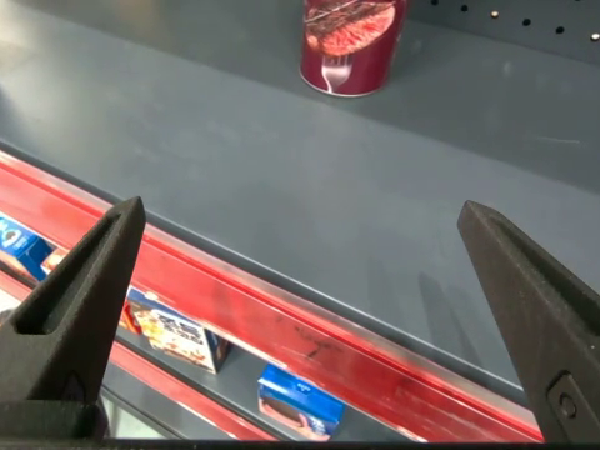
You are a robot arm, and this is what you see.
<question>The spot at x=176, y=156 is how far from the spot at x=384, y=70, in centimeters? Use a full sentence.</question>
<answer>The segment joining the spot at x=384, y=70 and the spot at x=176, y=156 has a length of 18cm.</answer>
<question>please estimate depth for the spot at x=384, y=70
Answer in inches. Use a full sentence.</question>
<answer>The distance from the camera to the spot at x=384, y=70 is 13in.</answer>
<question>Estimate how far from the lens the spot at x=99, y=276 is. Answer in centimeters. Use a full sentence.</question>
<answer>Relative to the camera, the spot at x=99, y=276 sits at a depth of 9cm.</answer>
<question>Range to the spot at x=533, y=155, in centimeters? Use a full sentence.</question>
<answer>From where the picture was taken, the spot at x=533, y=155 is about 30cm away.</answer>
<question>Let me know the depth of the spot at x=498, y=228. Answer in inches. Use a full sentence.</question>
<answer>The spot at x=498, y=228 is at a depth of 4in.</answer>
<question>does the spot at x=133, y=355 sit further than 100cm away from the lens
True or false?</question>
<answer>false</answer>
